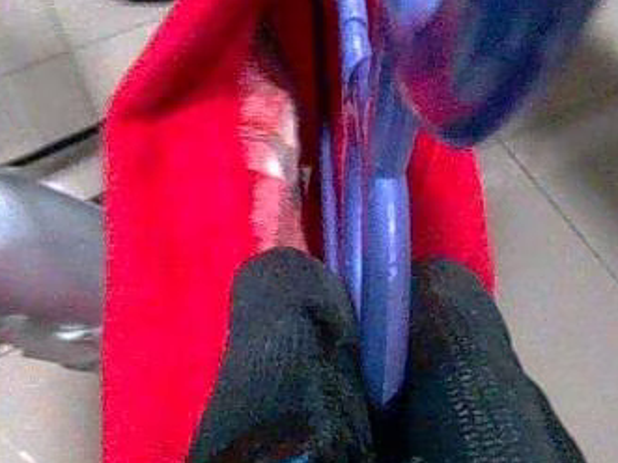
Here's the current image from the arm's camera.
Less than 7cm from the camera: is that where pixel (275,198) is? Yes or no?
No.
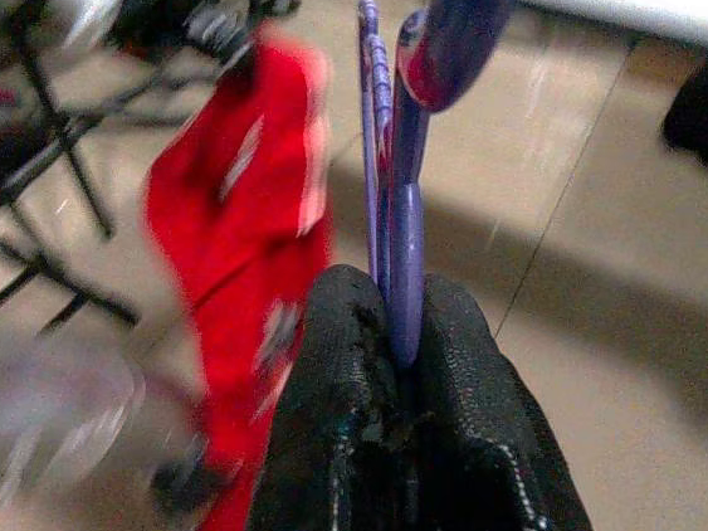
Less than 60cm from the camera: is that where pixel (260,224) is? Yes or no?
Yes.
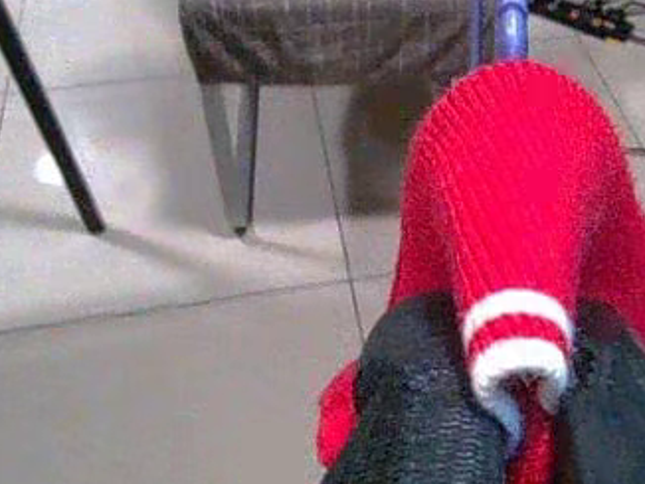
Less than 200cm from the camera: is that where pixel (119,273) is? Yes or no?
Yes.
